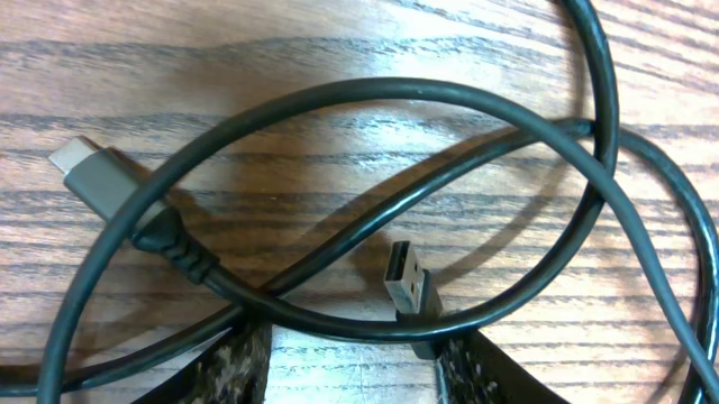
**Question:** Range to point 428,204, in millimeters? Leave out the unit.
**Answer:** 97

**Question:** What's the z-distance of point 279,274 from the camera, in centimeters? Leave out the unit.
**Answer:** 9.3

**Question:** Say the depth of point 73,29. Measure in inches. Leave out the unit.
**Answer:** 3.1

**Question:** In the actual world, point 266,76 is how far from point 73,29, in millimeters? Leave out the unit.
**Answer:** 41

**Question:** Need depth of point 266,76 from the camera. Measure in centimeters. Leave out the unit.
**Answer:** 8.5

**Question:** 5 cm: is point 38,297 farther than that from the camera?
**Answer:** Yes

